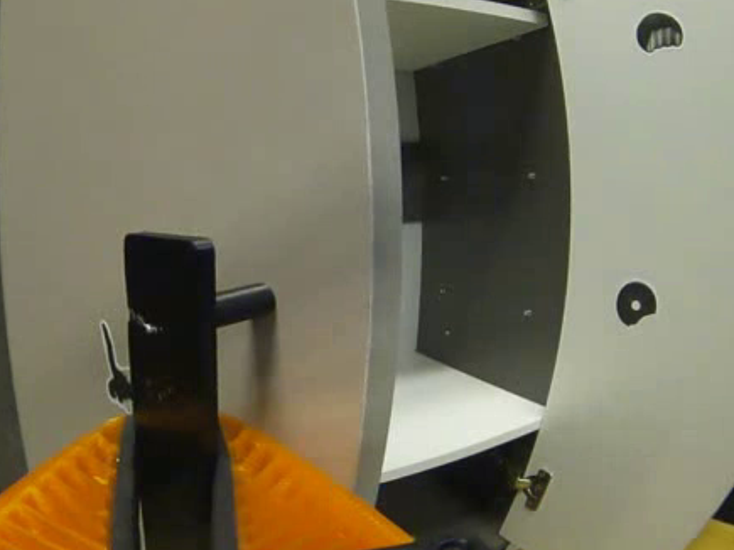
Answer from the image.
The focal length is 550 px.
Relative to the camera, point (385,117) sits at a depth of 119 millimeters.
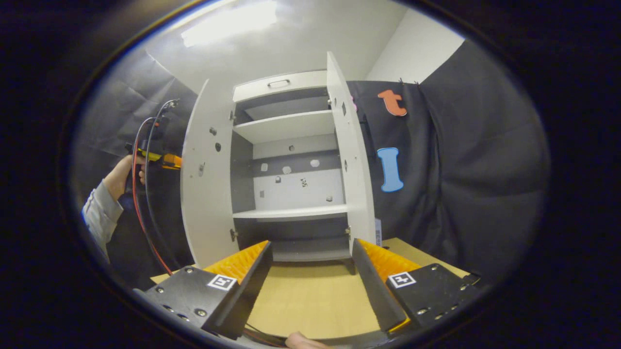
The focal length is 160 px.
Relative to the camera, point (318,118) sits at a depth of 581 millimeters.
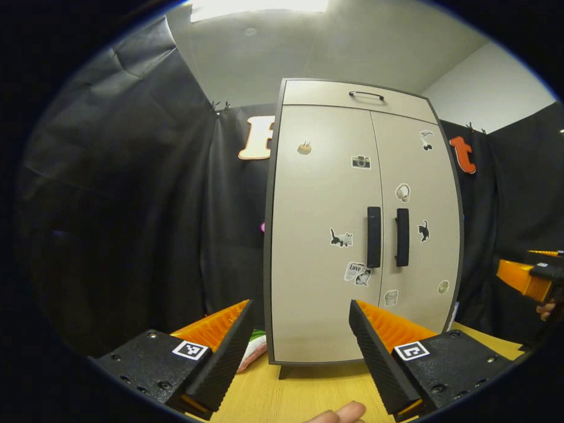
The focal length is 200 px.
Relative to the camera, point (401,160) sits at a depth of 406 millimeters.
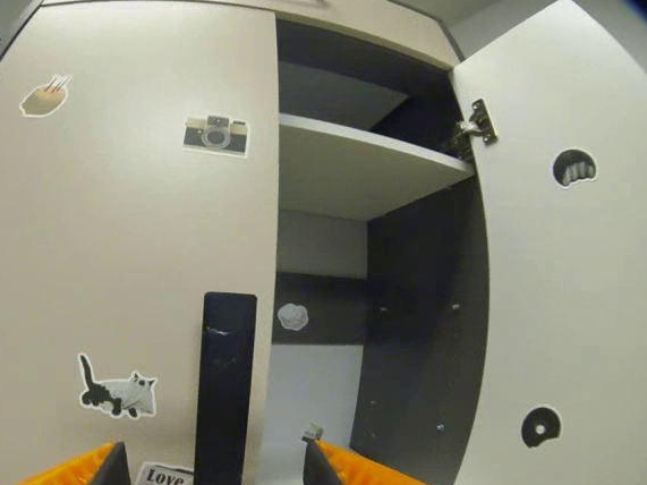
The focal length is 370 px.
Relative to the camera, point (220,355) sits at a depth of 175 millimeters.
